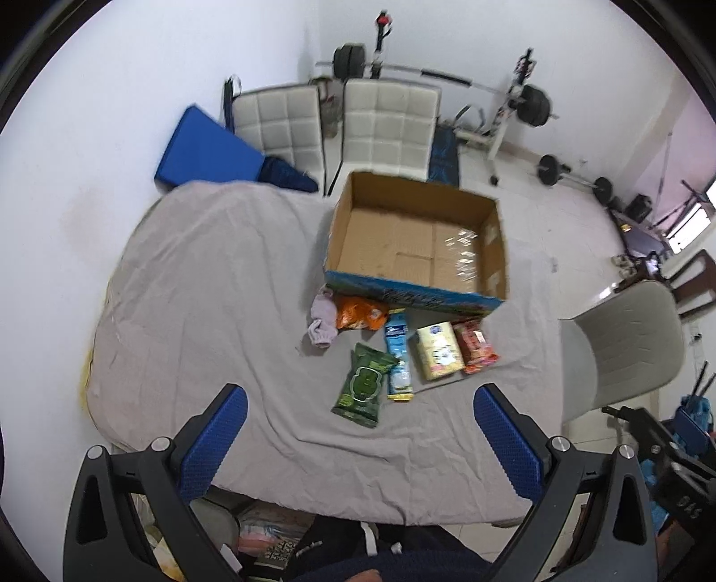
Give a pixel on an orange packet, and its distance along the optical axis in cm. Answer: 358,312, 48 centimetres
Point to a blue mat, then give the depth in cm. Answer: 201,151, 69 centimetres
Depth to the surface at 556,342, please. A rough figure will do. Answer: 48 centimetres
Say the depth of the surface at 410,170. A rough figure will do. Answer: 107 centimetres
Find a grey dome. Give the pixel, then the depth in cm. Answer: There isn't a grey dome in this view.
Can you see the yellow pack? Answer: Yes
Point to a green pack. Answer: 364,388
